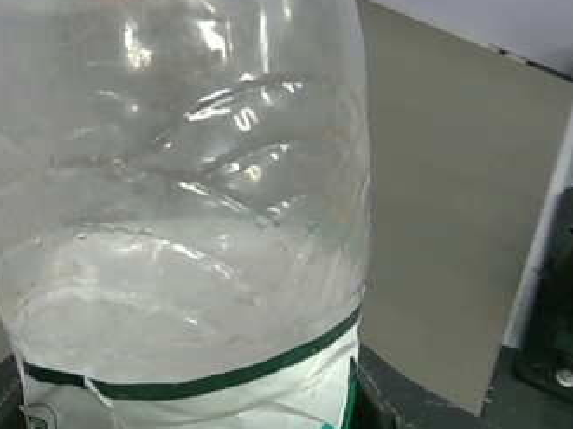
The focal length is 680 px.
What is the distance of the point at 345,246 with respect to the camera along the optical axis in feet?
0.286

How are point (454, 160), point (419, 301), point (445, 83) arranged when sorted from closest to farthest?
point (419, 301)
point (454, 160)
point (445, 83)

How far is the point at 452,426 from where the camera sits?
9.1 cm

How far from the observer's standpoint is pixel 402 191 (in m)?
0.600

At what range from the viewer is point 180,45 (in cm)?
7.5

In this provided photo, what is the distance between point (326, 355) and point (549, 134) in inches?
25.37

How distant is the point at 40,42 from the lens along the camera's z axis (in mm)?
75

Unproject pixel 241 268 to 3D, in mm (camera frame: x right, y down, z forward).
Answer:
(-5, 6, 77)

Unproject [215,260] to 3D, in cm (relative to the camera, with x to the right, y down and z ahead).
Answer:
(-0.8, 0.5, 7.7)

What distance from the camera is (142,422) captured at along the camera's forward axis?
7.5cm

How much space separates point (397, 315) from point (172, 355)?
467mm

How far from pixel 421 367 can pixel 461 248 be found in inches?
4.63

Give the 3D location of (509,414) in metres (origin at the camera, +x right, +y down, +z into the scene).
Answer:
(0.157, 0.142, 0.496)

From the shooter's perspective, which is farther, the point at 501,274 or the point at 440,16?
the point at 440,16

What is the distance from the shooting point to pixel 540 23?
0.764m

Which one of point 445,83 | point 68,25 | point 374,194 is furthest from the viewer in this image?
point 445,83

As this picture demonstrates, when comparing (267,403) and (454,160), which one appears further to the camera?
(454,160)

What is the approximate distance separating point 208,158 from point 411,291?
482mm

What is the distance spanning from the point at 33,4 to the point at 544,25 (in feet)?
2.531

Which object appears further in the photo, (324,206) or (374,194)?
(374,194)

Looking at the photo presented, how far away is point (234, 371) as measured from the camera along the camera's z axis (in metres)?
0.075

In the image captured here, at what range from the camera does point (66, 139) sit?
0.076 metres

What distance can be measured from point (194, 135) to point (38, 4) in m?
0.023
